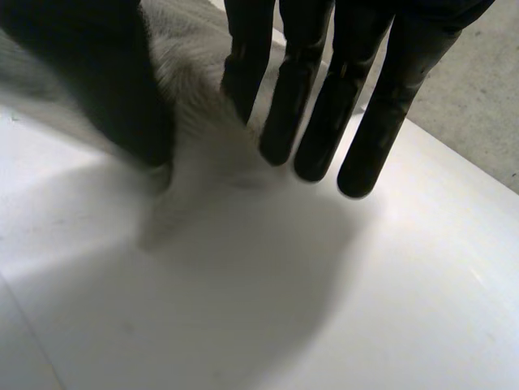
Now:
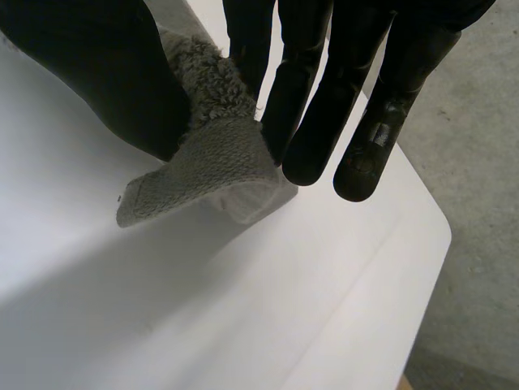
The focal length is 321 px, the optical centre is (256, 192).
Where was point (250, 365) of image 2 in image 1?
out of view
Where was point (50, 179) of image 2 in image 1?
out of view
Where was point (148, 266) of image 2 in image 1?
out of view
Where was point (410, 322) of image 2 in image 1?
out of view
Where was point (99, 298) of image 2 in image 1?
out of view
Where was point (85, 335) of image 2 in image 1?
out of view
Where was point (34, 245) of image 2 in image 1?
out of view
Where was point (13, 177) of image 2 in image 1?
out of view
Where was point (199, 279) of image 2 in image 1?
out of view
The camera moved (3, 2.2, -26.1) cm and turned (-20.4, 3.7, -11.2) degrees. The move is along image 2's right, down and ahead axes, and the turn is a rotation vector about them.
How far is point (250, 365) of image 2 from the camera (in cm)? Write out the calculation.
Same point in image 1: out of view, so can't triangulate
Depth ≈ 29.1 cm
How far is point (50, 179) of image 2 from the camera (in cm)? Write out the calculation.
Same point in image 1: out of view, so can't triangulate
Depth ≈ 25.2 cm
